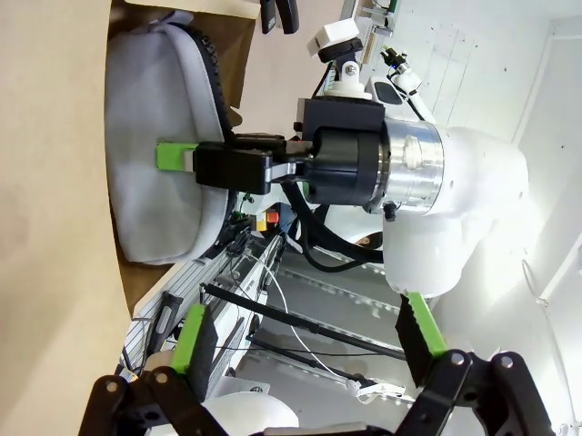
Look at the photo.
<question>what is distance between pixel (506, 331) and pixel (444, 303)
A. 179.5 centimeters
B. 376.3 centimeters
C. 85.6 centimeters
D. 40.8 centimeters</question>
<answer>A</answer>
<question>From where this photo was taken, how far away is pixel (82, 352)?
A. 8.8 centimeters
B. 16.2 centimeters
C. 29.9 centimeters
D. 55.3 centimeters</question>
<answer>B</answer>
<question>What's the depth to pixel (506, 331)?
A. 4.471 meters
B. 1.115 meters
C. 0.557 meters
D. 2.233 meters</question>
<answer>D</answer>
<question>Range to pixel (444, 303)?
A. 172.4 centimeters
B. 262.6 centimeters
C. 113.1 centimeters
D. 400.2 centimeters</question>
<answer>D</answer>
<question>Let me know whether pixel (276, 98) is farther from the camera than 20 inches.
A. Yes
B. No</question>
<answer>A</answer>
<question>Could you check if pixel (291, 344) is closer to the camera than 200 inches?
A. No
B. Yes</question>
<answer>B</answer>
